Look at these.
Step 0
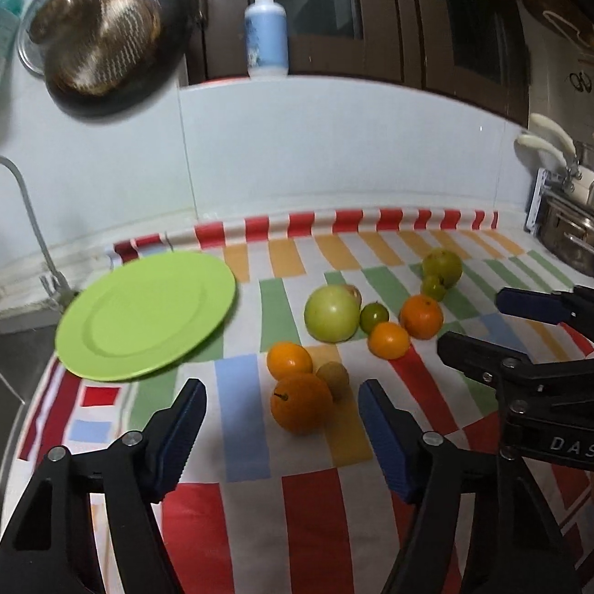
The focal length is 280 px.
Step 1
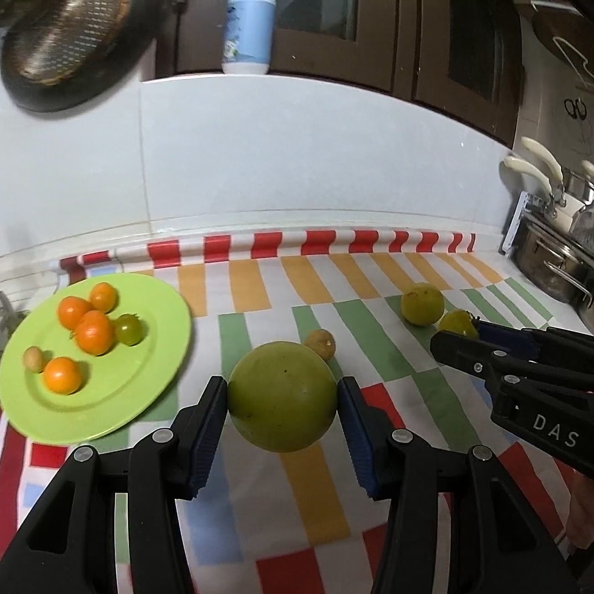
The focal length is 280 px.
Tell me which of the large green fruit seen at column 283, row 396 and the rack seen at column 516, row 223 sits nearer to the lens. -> Should be the large green fruit.
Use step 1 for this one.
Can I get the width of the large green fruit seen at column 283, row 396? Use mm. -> Close to 44 mm.
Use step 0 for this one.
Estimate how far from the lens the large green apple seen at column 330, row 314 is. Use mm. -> Its depth is about 227 mm.
